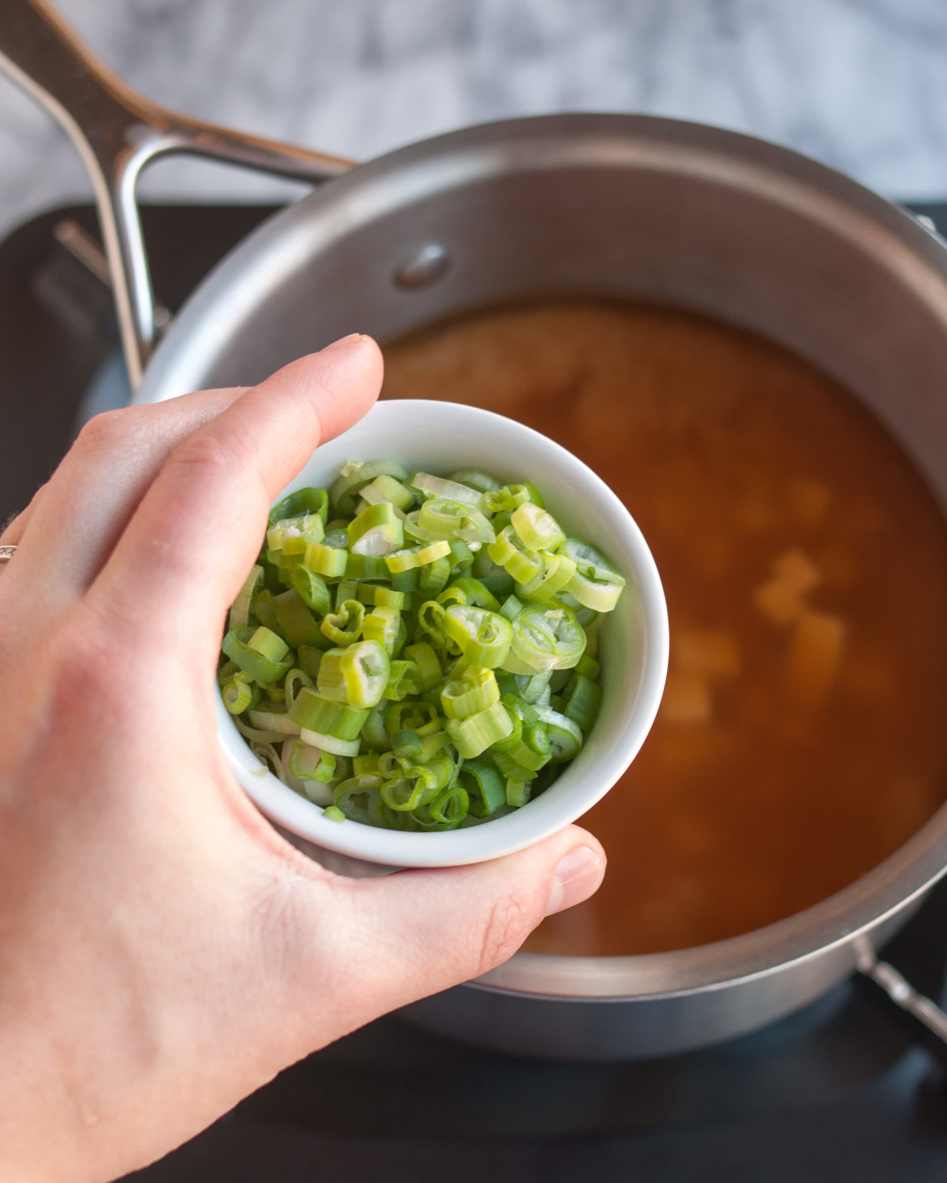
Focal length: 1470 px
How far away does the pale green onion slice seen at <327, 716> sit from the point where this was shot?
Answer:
27 centimetres
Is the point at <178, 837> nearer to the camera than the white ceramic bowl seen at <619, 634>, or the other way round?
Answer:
the point at <178, 837>
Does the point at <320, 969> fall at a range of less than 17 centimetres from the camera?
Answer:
no
